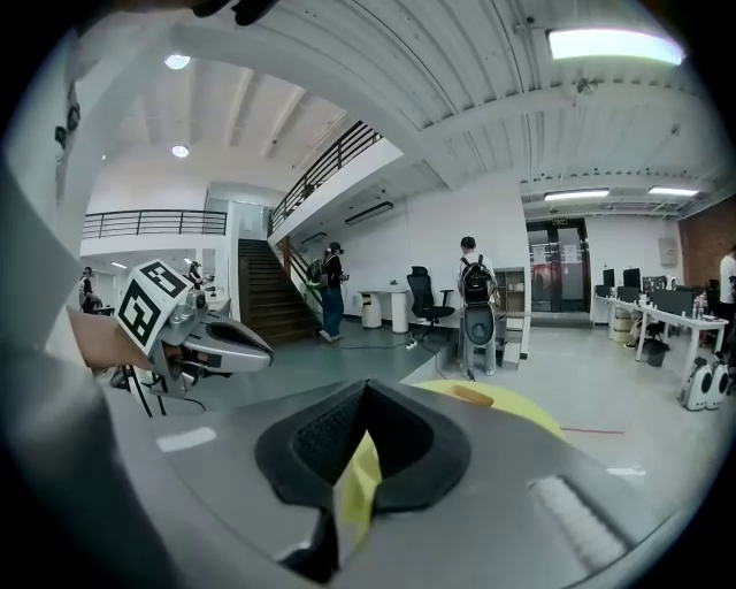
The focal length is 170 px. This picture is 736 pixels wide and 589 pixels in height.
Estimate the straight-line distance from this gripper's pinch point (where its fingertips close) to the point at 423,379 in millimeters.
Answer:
1899

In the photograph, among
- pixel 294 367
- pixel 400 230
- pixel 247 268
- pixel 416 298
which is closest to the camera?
pixel 294 367

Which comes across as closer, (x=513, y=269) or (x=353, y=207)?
(x=513, y=269)

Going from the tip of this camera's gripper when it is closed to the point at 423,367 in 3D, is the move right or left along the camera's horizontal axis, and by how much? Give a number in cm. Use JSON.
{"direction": "right", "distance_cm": 59.4}

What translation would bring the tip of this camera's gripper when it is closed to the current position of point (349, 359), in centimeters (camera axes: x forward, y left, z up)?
(180.0, 20.9, -70.5)

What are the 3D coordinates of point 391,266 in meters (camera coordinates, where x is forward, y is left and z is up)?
(3.423, -0.478, 0.549)

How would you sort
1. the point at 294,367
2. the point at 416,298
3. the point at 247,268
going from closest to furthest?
1. the point at 294,367
2. the point at 247,268
3. the point at 416,298

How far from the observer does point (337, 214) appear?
373.0 cm

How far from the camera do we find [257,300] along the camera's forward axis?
2.92 metres

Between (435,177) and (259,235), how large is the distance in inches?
264.43

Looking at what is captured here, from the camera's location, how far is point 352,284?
4222mm

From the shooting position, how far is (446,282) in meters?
2.68

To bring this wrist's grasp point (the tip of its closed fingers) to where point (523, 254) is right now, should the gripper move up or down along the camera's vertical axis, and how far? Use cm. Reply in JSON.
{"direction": "up", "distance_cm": 58.1}

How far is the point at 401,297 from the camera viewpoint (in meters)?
2.87

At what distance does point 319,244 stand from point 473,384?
17.650 feet

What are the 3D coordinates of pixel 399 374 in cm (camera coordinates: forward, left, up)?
(152.2, -29.9, -76.0)

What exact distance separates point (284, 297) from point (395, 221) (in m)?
2.72

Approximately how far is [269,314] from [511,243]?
12.985 feet

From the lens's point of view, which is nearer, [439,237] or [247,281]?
[247,281]

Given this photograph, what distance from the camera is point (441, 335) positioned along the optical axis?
2590 millimetres

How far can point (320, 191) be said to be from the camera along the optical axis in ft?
9.36

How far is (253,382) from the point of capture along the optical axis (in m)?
1.33

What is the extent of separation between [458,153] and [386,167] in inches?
40.28

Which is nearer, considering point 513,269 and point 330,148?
point 513,269

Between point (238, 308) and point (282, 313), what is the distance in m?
1.04

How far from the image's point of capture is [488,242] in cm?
219.2

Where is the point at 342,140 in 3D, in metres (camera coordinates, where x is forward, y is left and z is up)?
(2.546, 0.470, 2.803)
